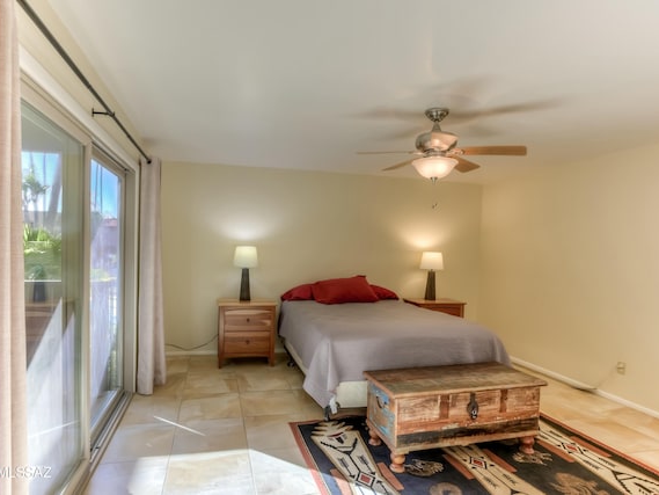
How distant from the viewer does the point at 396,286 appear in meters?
5.07

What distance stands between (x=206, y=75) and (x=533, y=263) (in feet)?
13.1

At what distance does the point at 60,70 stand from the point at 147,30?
16.3 inches

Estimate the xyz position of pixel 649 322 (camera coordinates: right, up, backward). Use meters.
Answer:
(2.72, -0.64, -3.30)

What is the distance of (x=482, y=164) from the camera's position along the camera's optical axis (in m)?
4.17

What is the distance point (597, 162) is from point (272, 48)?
135 inches

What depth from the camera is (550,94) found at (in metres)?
2.32

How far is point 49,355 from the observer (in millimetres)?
1688

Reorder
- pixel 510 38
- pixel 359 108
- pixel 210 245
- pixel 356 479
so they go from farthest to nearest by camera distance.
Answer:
1. pixel 210 245
2. pixel 359 108
3. pixel 356 479
4. pixel 510 38

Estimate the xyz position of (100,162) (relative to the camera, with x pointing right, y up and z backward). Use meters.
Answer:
(-1.51, 0.55, -2.46)

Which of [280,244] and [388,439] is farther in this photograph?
[280,244]

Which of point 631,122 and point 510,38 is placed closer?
point 510,38

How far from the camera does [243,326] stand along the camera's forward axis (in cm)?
404

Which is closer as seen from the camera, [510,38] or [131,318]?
[510,38]

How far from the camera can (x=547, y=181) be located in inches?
169

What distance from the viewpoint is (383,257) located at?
16.5 ft

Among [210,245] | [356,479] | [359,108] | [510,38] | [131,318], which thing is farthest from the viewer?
[210,245]

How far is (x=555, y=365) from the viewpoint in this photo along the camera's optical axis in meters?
4.10

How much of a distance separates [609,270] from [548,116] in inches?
71.7

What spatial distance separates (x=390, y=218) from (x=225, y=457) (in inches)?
138

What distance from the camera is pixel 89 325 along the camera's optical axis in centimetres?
211

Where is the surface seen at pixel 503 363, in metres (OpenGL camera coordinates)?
(1.35, -0.90, -2.99)

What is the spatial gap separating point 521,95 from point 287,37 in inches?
58.5
